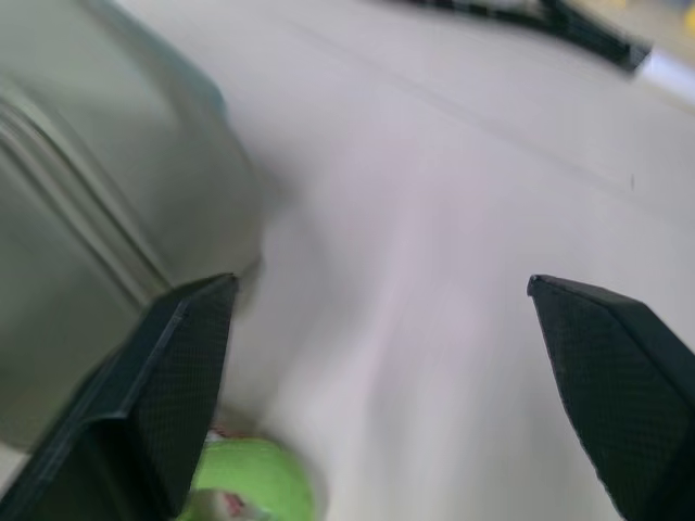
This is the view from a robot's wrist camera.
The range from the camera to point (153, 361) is 6 centimetres.
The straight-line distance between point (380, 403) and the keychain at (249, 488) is 8 centimetres.
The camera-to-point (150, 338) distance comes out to 7 centimetres.
